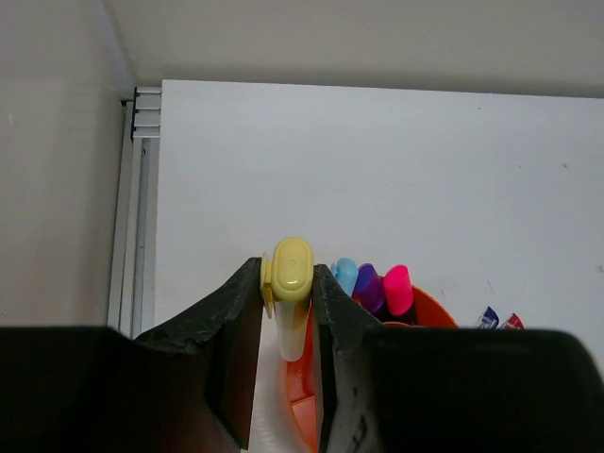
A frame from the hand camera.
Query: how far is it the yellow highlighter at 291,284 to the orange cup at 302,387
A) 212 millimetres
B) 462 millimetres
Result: A
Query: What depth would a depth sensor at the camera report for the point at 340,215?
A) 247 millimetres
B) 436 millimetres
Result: B
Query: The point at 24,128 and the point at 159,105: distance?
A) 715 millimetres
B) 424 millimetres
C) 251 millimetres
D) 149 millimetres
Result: C
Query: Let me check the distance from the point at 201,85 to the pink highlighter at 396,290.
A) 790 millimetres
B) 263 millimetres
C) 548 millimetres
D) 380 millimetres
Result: D
